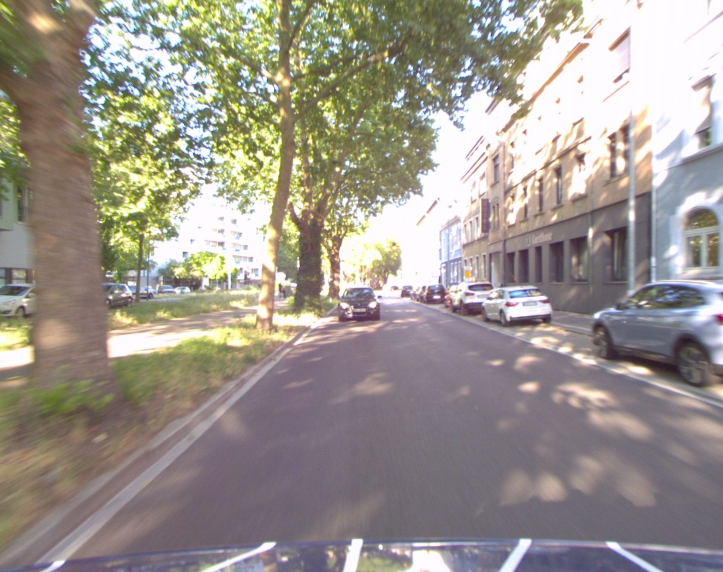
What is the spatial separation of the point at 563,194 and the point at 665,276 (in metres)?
8.88

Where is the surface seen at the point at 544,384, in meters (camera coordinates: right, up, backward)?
(3.02, -1.62, -8.17)

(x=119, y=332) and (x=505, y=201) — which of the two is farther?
(x=505, y=201)

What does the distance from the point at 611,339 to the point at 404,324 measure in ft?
33.6

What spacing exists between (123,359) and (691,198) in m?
15.4

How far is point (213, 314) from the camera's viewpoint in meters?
22.6

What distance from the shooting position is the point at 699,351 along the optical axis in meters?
7.40

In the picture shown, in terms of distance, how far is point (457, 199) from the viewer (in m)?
52.3

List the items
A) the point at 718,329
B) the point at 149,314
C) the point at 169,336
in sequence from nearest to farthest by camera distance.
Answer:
the point at 718,329 < the point at 169,336 < the point at 149,314

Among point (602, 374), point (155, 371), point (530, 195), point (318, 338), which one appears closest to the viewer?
point (155, 371)

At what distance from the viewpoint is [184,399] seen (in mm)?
6327

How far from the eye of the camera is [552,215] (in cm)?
2500

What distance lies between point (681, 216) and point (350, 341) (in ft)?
34.3

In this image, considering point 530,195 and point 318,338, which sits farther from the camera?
point 530,195

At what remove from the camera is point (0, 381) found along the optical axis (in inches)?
292

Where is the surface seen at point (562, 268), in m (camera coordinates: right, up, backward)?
(10.14, 0.87, -25.13)

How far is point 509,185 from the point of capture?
106 feet

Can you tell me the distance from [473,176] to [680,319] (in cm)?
3687

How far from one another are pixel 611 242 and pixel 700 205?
17.8ft

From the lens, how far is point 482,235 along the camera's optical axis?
39.9m

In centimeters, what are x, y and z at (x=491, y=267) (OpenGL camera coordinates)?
(967, 133, -3677)

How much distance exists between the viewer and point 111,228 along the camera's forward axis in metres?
34.0

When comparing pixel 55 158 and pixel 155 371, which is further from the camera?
pixel 155 371
